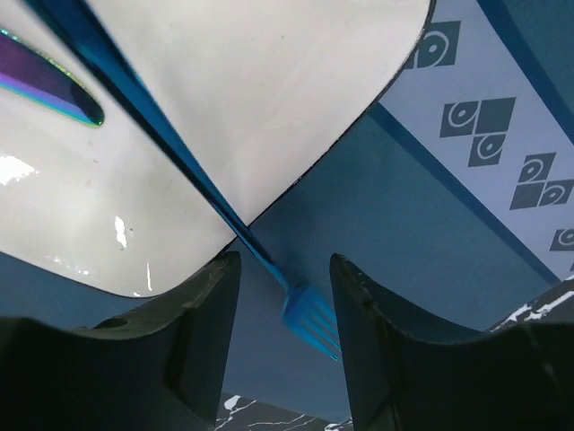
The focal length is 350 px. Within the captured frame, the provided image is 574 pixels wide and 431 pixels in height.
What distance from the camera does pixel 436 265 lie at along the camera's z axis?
0.637 ft

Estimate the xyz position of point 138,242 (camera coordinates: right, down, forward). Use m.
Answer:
(-0.064, 0.010, 0.148)

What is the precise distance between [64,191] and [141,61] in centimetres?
5.8

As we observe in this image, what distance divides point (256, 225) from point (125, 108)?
73 millimetres

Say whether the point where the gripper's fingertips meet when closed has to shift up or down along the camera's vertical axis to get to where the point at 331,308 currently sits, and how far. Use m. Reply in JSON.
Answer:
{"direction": "down", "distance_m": 0.032}

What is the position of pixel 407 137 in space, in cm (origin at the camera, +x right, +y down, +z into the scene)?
(5.0, -3.4, 14.6)

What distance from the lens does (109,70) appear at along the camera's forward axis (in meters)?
0.11

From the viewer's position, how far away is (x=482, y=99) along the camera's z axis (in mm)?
140

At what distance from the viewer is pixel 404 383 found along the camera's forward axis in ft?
0.20

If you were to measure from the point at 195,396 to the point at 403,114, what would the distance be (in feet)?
0.40

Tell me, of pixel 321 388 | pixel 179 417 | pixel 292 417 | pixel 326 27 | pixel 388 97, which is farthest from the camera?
pixel 292 417

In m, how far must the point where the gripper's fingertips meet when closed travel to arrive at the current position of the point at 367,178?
0.05

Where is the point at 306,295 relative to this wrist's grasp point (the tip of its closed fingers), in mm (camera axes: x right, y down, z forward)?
(12, 22, 38)

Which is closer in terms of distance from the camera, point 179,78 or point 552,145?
point 179,78

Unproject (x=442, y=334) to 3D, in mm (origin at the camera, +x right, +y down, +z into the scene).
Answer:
(31, 23, 69)

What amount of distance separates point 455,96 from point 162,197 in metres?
0.12

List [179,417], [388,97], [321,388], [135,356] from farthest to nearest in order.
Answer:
[321,388] > [388,97] > [179,417] > [135,356]

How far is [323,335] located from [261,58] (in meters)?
0.16

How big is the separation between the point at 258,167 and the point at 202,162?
0.84 inches

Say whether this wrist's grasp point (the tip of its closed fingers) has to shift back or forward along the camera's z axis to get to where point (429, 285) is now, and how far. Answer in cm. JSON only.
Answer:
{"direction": "forward", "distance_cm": 5.5}

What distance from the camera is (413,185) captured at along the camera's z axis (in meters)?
0.16

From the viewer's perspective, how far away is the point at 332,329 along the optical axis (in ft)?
0.68

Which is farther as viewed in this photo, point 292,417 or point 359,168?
point 292,417

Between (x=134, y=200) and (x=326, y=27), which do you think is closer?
(x=326, y=27)

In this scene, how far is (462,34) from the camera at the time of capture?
0.12 m

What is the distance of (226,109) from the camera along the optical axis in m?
0.12

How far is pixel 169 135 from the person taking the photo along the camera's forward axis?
0.12m
